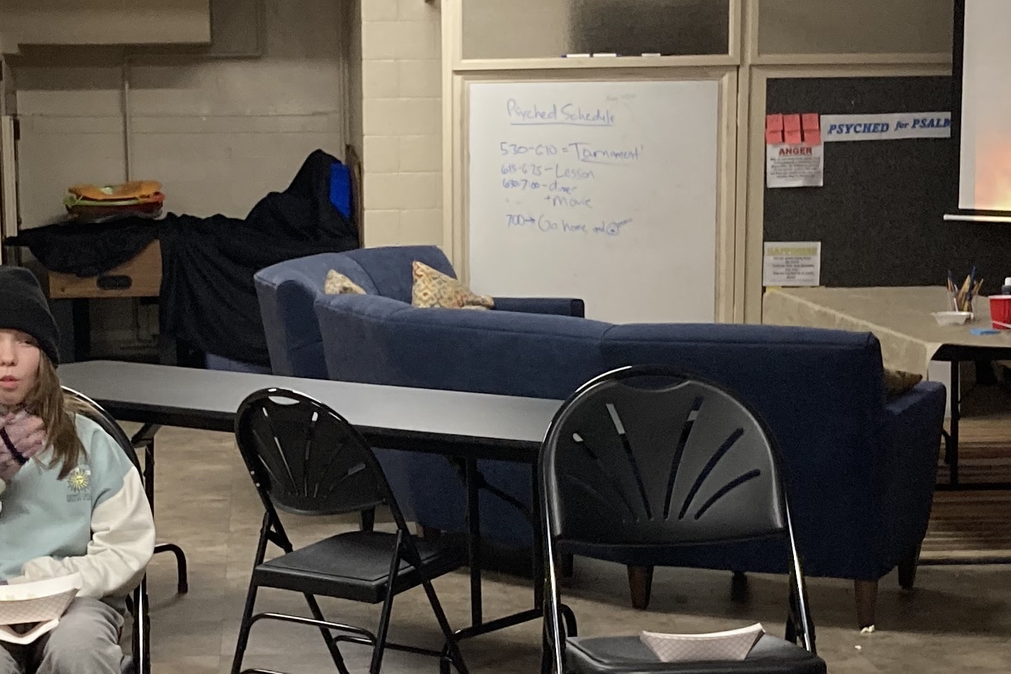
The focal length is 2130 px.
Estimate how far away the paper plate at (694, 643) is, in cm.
340.2
